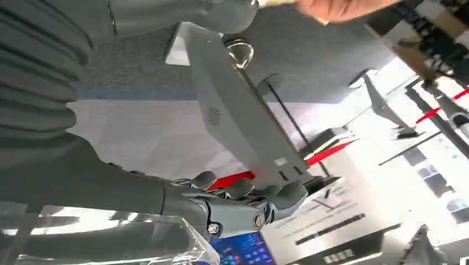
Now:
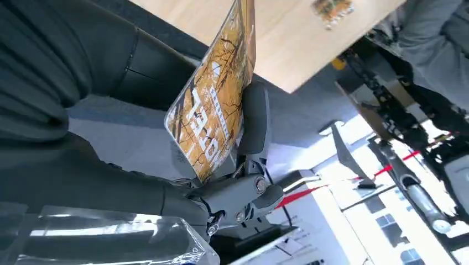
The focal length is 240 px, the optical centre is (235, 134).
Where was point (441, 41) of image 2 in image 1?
out of view
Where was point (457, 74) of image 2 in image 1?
out of view
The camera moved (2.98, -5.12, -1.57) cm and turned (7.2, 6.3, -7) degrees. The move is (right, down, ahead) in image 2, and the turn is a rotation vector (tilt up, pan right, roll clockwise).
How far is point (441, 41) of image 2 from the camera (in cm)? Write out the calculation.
Match in image 1: out of view, so can't triangulate
Depth by eye ≈ 58.0 cm
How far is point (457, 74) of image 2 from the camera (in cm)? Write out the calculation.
Match in image 1: out of view, so can't triangulate
Depth by eye ≈ 57.5 cm
